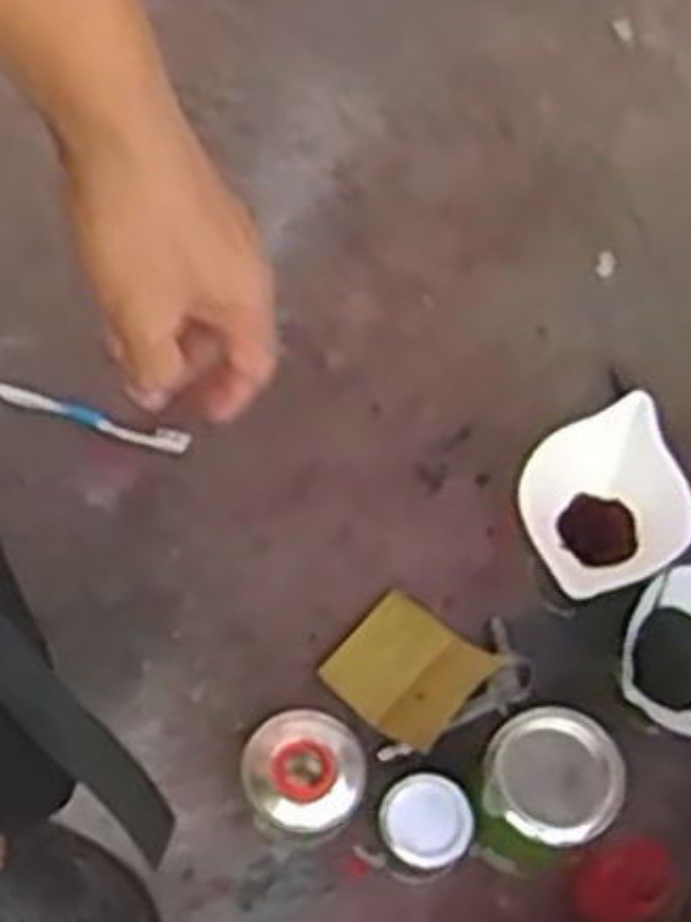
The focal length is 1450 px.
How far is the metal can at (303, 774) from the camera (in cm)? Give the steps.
Endpoints: (303, 708), (303, 840)
Real span ≈ 11.1 cm
Span in the image = 840 - 708 = 132 px
Depth = focal length * real span / span in the image = 1450 * 11.1 / 132 = 121.9 cm
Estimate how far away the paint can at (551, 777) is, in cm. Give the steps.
Endpoints: (540, 705), (540, 864)
Real span ≈ 13.0 cm
Span in the image = 864 - 705 = 159 px
Depth = focal length * real span / span in the image = 1450 * 13.0 / 159 = 118.6 cm
